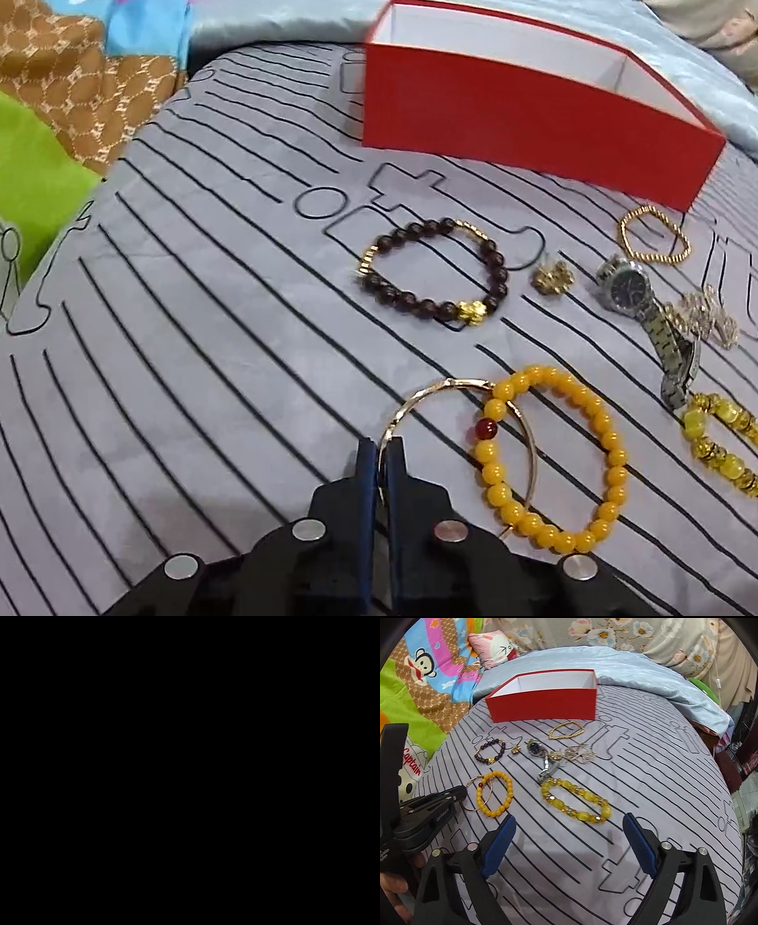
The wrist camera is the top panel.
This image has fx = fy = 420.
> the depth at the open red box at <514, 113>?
Estimated at 0.201m.
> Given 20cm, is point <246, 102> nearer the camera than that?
No.
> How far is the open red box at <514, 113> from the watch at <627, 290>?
0.111m or so.
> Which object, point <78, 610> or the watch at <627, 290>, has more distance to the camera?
The watch at <627, 290> lies farther out.
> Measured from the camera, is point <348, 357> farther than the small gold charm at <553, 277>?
No.
